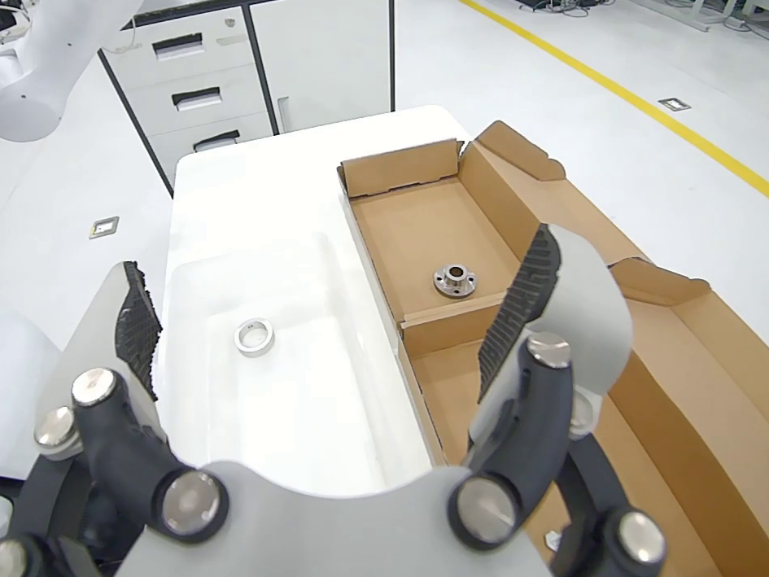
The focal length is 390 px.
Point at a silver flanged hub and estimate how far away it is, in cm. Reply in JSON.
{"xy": [455, 281], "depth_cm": 52.0}
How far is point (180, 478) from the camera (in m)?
0.060
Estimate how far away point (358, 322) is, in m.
0.507
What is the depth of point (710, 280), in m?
1.261
